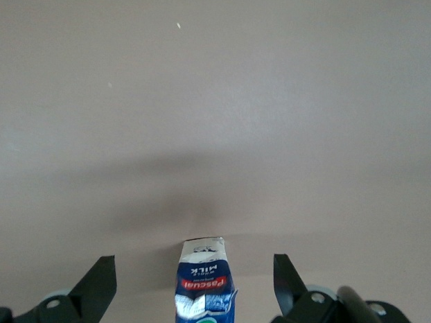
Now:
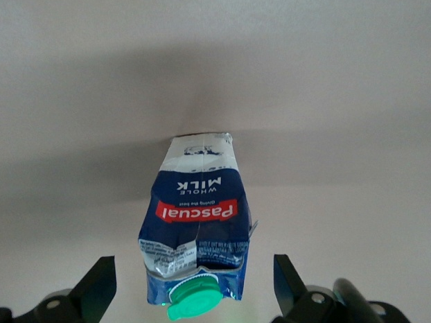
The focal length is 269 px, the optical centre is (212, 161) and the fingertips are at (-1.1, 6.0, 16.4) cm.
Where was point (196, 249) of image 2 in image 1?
[204, 300]
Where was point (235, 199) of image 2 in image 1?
[225, 276]
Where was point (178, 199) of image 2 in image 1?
[192, 278]
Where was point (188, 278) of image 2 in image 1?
[199, 320]
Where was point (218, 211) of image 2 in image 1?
[215, 283]
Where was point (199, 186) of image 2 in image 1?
[204, 270]
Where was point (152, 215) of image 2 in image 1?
[179, 285]
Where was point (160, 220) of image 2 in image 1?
[184, 288]
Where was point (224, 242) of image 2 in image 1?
[219, 296]
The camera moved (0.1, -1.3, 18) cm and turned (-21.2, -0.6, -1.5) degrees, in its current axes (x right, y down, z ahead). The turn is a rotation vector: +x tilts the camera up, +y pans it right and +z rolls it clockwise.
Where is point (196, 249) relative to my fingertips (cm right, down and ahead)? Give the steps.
Same point in image 1: (204, 300)
Lens distortion: small
Corrected for the turn = (204, 300) rotated by (21.2, 0.6, 1.5) degrees = (206, 190)
Shift in y = 190 − 249 = -59 px
Pixels from centre = 190 − 161 = 29 px
Depth = (focal length × move down − pixels from centre × move ahead) ÷ shift = (269 × (-1.3) − 29 × 18) ÷ (-59) = (-349.7 − 522) ÷ (-59) = -871.7 ÷ (-59) = 14.8 cm
Right of the camera = (x − centre x) × depth ÷ focal length = (196 − 212) × 14.8 ÷ 269 = -0.9 cm
Down from the camera = (y − centre y) × depth ÷ focal length = (249 − 161) × 14.8 ÷ 269 = 4.8 cm
From the fingertips = (right, down, depth) − fingertips = (-0.9, 4.8, 14.8) − (-1.1, 6.0, 16.4) = (0.2, -1.2, -1.6) cm
Between the fingers? maybe
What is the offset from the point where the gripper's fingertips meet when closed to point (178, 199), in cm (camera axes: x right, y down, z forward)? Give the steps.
Same point in image 1: (192, 278)
Lens distortion: small
Corrected for the turn = (192, 278) rotated by (21.2, 0.6, 1.5) degrees = (195, 171)
Shift in y = 171 − 199 = -28 px
Pixels from centre = 171 − 161 = 10 px
Depth = (focal length × move down − pixels from centre × move ahead) ÷ shift = (269 × (-1.3) − 10 × 18) ÷ (-28) = (-349.7 − 180) ÷ (-28) = -529.7 ÷ (-28) = 18.9 cm
Right of the camera = (x − centre x) × depth ÷ focal length = (178 − 212) × 18.9 ÷ 269 = -2.4 cm
Down from the camera = (y − centre y) × depth ÷ focal length = (199 − 161) × 18.9 ÷ 269 = 2.7 cm
From the fingertips = (right, down, depth) − fingertips = (-2.4, 2.7, 18.9) − (-1.1, 6.0, 16.4) = (-1.3, -3.3, 2.5) cm
Between the fingers? no
